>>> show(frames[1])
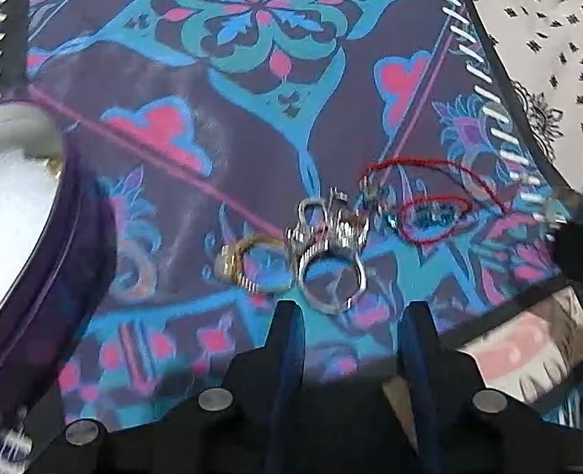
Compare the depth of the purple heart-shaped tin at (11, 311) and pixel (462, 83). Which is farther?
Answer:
Pixel (462, 83).
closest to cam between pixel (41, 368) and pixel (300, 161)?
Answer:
Pixel (41, 368).
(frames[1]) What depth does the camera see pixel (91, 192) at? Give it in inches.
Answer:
4.9 inches.
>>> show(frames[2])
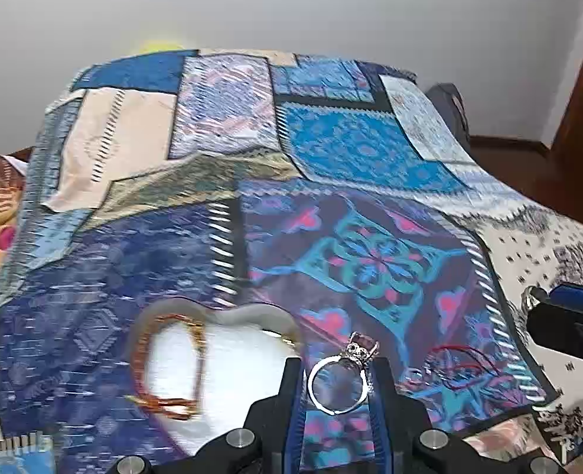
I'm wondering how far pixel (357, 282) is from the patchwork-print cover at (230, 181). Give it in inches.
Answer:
6.4 inches.
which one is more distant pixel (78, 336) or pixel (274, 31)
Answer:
Pixel (274, 31).
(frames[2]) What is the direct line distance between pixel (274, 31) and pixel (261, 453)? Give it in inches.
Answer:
57.3 inches.
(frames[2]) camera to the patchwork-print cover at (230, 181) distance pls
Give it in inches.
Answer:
13.4 inches.
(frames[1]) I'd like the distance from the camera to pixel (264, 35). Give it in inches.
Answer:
5.9 inches.
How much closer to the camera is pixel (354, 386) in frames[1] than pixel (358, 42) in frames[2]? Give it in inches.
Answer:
48.0 inches.
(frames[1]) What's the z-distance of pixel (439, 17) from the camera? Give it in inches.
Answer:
6.9 inches.
